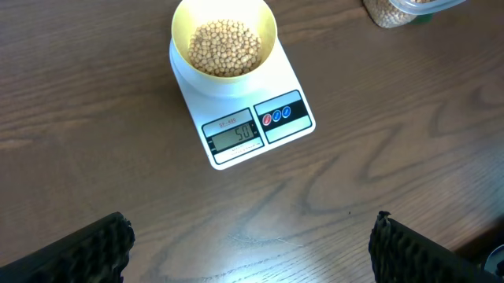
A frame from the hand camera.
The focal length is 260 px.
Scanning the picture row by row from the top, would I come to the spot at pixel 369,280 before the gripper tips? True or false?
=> False.
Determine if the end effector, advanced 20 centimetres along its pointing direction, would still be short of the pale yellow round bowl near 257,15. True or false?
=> True
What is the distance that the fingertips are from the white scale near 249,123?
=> From the end effector fingertips to the white scale near 249,123 it is 24.6 centimetres.
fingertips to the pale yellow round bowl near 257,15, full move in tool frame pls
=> In the end effector's own frame, reaching the pale yellow round bowl near 257,15 takes a move of 0.5 centimetres to the right, 7.4 centimetres up and 27.8 centimetres forward.
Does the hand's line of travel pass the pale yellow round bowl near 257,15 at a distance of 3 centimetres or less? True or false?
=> False
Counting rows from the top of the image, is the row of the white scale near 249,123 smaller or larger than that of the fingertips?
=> The row number is smaller for the white scale near 249,123.
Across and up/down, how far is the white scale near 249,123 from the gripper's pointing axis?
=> Aligning the claw with the white scale near 249,123 in the end effector's frame takes 0.6 centimetres to the left and 5.3 centimetres down.
